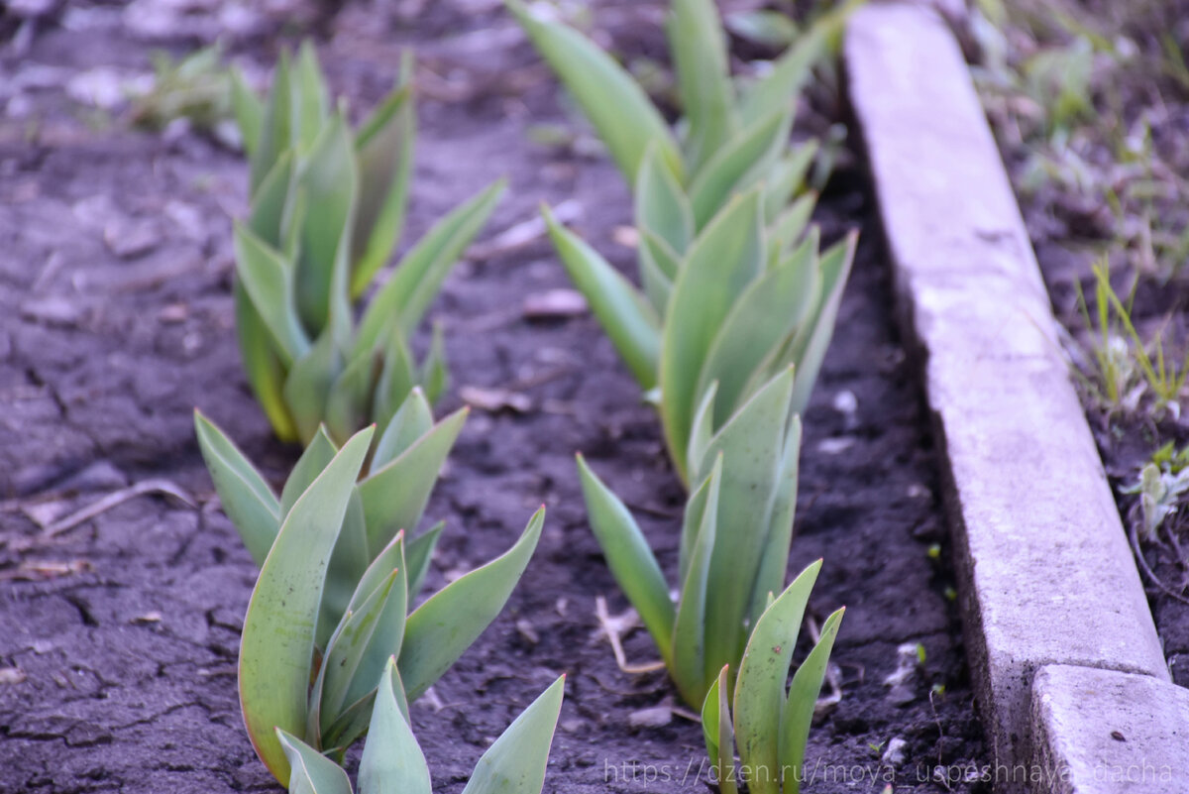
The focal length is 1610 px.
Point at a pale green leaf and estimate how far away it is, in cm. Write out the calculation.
Position in the image: (291, 608)
Edge pixels: (258, 755), (361, 431)
Size in the image = √((361 − 258)² + (755 − 431)²) = 340 px
Real size ≈ 10.7 cm
Distance = focal length × real size / size in the image = 1610 × 10.7 / 340 = 50.7 cm
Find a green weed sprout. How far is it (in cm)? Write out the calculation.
Position in the image: (335, 257)
Edge pixels: (307, 43), (343, 439)
Size in the image = √((343 − 307)² + (439 − 43)²) = 398 px
Real size ≈ 17.1 cm
Distance = focal length × real size / size in the image = 1610 × 17.1 / 398 = 69.2 cm
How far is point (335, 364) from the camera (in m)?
0.688
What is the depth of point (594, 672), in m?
0.639
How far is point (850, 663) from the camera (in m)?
0.627
